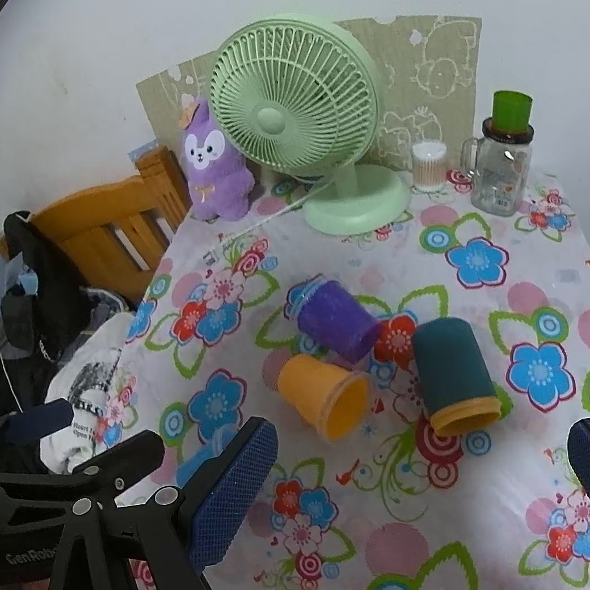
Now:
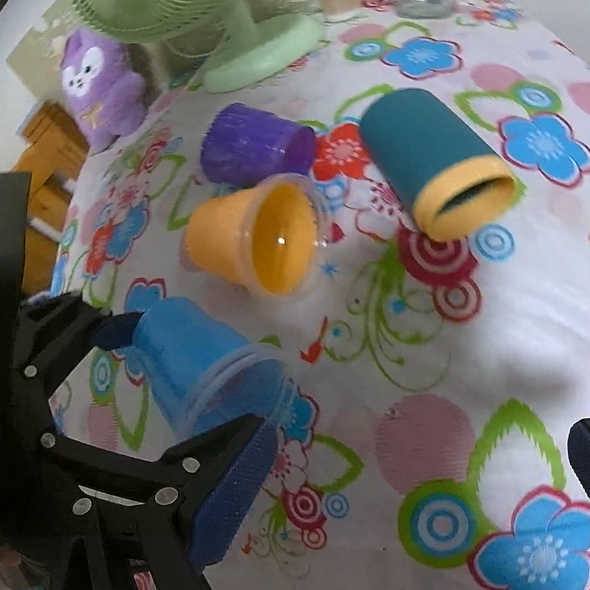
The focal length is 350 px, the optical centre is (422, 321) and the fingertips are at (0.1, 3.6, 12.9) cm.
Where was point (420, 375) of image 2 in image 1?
[406, 512]
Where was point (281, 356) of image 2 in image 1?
[323, 473]
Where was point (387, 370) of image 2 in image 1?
[387, 503]
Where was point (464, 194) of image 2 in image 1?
[464, 419]
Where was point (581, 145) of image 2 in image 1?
[568, 375]
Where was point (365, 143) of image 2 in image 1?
[414, 349]
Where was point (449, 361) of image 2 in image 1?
[426, 509]
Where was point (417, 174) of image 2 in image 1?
[439, 397]
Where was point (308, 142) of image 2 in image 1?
[376, 332]
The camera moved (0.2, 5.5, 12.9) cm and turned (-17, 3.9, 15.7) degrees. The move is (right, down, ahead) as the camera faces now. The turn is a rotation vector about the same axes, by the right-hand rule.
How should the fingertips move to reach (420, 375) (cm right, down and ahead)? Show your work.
Match in image 1: (406, 512)
Lens distortion: too large to triangulate
Estimated depth ≈ 20.2 cm
Right of the camera = (x - centre x) × depth / focal length = (420 - 422) × 20.2 / 350 = -0.1 cm
Down from the camera = (y - centre y) × depth / focal length = (375 - 321) × 20.2 / 350 = 3.1 cm
From the fingertips = (right, down, depth) - fingertips = (-0.1, 3.1, 20.2) - (0.1, 3.6, 12.9) = (-0.2, -0.5, 7.3) cm
If I closed now, would that point be between the fingertips? no
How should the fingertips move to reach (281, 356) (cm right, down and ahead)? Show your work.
Match in image 1: (323, 473)
Lens distortion: noticeable, but triangulation still works here
With the camera's turn undone = (323, 473) rotated by (17, -3.9, -15.7) degrees = (335, 385)
Disparity in x = 335 - 281 = 54 px
Pixels from centre = 335 - 422 = -87 px
Depth = (focal length × move right - pixels from centre × move ahead) / disparity = (350 × 0.2 - (-87) × 12.9) / 54 = (70 - (-1122.3)) / 54 = 1192.3 / 54 = 22.1 cm
Right of the camera ≈ -9.4 cm
Down from the camera ≈ 2.3 cm
From the fingertips = (right, down, depth) - fingertips = (-9.4, 2.3, 22.1) - (0.1, 3.6, 12.9) = (-9.5, -1.3, 9.2) cm
If I closed now, would that point be between the fingertips? no
